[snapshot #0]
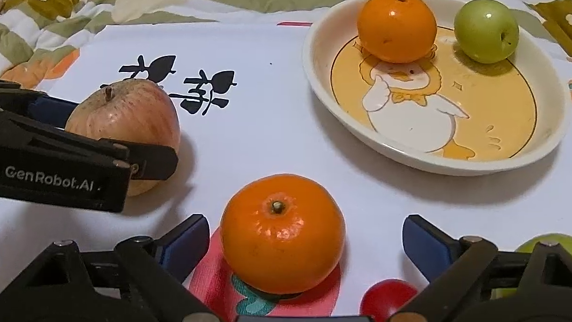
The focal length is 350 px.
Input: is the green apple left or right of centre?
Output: right
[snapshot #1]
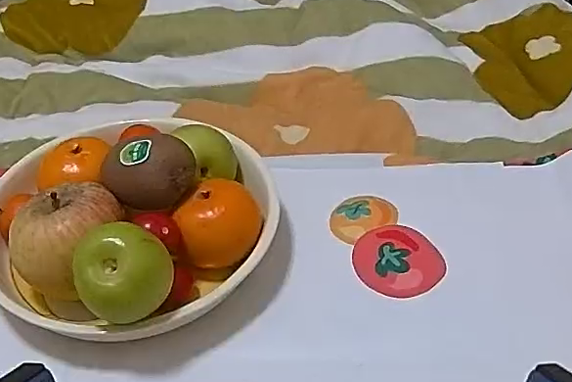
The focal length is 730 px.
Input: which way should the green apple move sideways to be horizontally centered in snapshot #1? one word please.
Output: right
